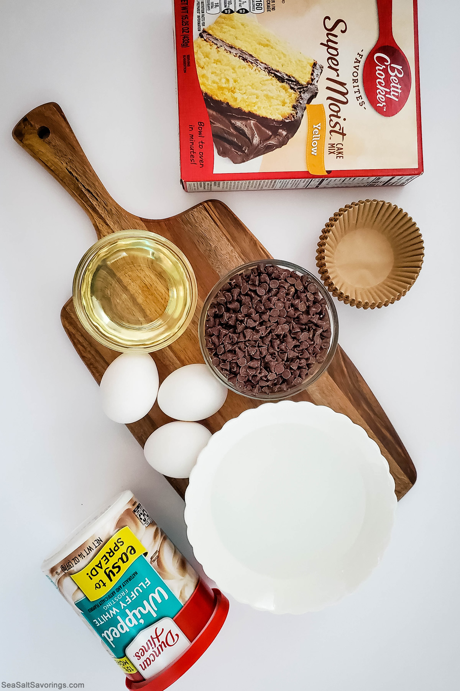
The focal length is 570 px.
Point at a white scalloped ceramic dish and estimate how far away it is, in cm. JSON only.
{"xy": [290, 506], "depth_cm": 47.1}
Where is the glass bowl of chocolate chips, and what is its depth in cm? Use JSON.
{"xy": [267, 329], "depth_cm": 43.8}
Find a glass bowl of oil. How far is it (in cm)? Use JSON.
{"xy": [135, 291], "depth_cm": 47.2}
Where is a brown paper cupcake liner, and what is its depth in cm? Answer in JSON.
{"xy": [369, 254], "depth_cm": 50.0}
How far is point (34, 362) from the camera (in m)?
0.505
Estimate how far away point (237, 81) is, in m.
0.458
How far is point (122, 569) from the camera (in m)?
0.428
